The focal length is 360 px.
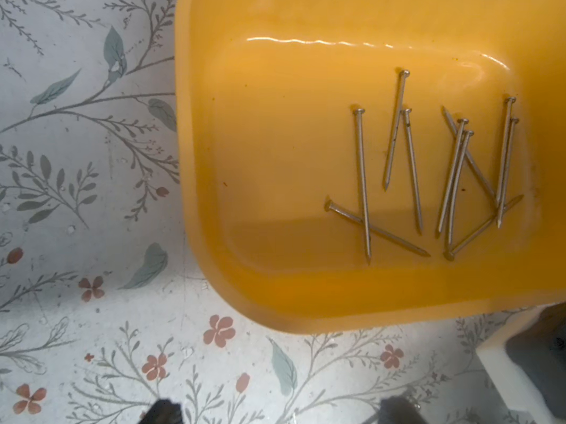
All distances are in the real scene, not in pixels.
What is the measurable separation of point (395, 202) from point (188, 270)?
5.06 inches

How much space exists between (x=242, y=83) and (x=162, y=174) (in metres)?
0.066

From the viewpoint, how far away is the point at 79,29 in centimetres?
19.0

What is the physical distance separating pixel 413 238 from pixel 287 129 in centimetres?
10.0

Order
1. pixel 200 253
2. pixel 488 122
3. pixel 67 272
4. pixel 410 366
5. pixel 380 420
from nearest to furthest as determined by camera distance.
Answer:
pixel 380 420
pixel 200 253
pixel 67 272
pixel 410 366
pixel 488 122

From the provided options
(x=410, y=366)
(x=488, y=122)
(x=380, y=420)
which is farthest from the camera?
(x=488, y=122)

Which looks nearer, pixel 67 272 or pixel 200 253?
pixel 200 253

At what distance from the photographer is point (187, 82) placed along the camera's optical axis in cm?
13.5

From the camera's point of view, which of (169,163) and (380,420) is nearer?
(380,420)

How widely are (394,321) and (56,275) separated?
161mm

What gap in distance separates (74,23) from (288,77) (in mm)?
119

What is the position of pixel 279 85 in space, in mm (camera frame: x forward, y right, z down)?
(211, -2, -70)

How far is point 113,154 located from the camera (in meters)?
0.188

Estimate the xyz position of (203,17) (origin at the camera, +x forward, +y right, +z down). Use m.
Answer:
(0.164, -0.036, -0.084)

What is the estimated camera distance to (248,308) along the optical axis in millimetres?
133

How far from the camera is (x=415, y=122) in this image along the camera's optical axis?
9.12 inches

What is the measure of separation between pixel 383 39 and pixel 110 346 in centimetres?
23.1

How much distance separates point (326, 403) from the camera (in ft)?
0.664

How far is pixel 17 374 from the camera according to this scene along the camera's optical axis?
6.58 inches

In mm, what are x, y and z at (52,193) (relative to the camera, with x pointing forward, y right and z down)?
(179, -117, -9)

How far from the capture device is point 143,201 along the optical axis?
0.190 m

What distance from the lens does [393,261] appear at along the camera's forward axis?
217mm
